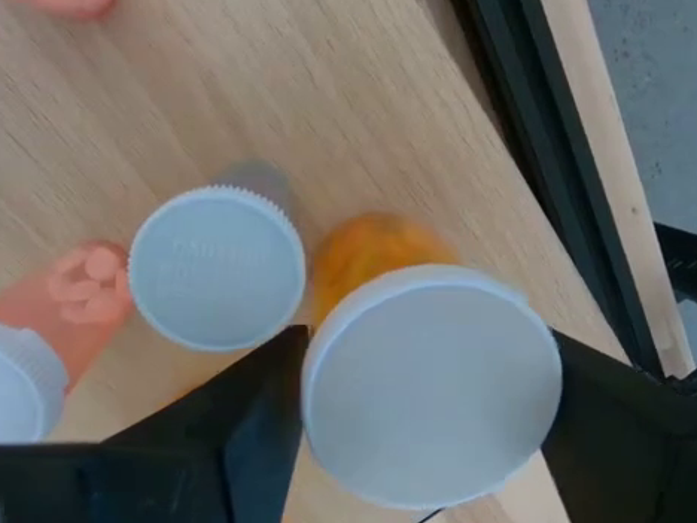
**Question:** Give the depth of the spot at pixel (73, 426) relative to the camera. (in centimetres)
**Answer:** Around 14.6 cm.

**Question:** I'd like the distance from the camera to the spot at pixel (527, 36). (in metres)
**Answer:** Maybe 0.152 m.

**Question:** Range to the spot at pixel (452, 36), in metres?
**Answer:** Roughly 0.159 m.

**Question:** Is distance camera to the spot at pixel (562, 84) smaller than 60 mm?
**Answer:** no

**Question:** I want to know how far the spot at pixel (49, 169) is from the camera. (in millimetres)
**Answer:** Approximately 125 mm.

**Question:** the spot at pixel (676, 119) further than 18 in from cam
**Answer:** yes

